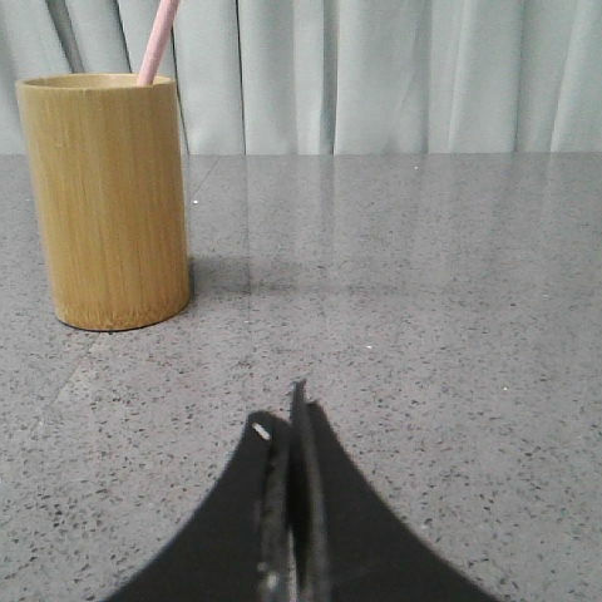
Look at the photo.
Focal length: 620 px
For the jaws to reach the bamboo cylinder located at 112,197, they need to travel 8.8 centimetres to the left, 0.3 centimetres up and 21.3 centimetres forward.
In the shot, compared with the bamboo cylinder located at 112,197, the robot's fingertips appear lower.
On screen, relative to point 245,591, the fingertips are higher.
